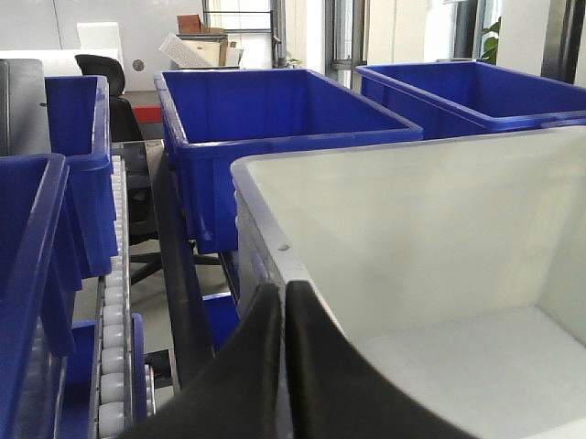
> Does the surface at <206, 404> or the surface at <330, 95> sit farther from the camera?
The surface at <330, 95> lies farther out.
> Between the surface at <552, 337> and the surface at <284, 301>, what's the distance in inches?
About 20.2 in.
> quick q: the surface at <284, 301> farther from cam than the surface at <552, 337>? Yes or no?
no
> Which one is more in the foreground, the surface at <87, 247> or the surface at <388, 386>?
The surface at <388, 386>.
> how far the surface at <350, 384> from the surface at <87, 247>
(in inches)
Somewhere around 21.0 in.
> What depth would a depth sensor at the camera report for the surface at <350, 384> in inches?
2.9 in or so.
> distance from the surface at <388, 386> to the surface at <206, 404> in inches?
About 1.1 in, straight-line.
